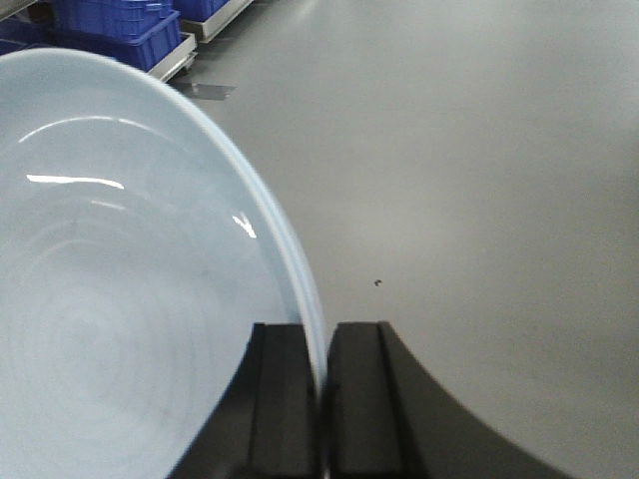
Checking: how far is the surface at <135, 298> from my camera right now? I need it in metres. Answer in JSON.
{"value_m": 0.146}
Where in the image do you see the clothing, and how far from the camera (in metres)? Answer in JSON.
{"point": null, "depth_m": null}
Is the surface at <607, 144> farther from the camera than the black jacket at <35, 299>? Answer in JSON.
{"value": null}
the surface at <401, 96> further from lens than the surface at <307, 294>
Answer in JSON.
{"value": true}
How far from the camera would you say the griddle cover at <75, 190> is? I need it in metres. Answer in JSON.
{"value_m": null}
